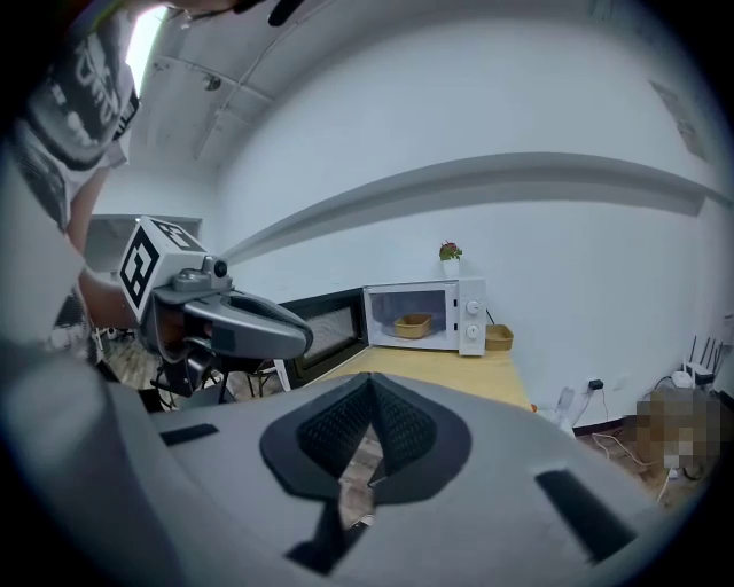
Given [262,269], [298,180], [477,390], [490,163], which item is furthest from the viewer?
[262,269]

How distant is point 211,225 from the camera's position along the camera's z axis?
227.2cm

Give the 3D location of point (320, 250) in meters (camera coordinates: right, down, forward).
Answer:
(-0.341, -0.286, 1.211)

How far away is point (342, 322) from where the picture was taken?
58.5 centimetres

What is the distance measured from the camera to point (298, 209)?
3.519ft

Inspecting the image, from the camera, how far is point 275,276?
1.53m

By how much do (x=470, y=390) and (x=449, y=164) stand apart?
0.85 metres

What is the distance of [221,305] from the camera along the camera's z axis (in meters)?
0.12

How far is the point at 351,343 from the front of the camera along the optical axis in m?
0.62

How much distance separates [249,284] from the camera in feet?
6.13

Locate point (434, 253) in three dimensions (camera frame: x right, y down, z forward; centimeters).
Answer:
(33.5, -18.2, 83.3)

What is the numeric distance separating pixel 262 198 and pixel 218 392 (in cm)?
156.0

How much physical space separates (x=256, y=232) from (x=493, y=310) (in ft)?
6.18

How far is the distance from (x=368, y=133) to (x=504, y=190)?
0.76m

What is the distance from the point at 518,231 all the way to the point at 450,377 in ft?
2.34

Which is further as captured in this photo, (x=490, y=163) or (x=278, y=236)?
(x=278, y=236)

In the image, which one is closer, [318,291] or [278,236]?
[318,291]

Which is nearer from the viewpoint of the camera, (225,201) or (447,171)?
(447,171)

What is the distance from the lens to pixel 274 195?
121.9 cm

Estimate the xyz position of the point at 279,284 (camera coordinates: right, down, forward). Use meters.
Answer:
(-0.828, -0.048, 1.520)

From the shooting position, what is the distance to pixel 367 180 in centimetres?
79.7

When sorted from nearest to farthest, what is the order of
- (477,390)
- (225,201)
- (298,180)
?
(477,390) → (298,180) → (225,201)

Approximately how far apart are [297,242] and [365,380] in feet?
4.68
